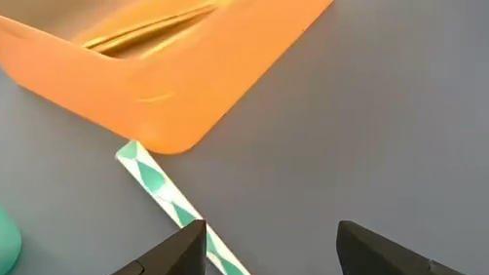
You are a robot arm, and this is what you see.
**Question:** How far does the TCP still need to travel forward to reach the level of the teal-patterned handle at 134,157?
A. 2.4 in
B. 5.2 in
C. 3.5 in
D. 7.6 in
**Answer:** A.

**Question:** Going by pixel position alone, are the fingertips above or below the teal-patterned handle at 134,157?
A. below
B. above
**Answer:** A.

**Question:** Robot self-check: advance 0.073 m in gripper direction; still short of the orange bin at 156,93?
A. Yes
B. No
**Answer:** B.

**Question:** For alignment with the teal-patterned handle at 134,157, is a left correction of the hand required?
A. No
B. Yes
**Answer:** B.

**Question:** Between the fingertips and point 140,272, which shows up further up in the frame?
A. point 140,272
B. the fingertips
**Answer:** B.

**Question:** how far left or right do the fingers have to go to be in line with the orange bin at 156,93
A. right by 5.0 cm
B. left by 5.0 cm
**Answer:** B.

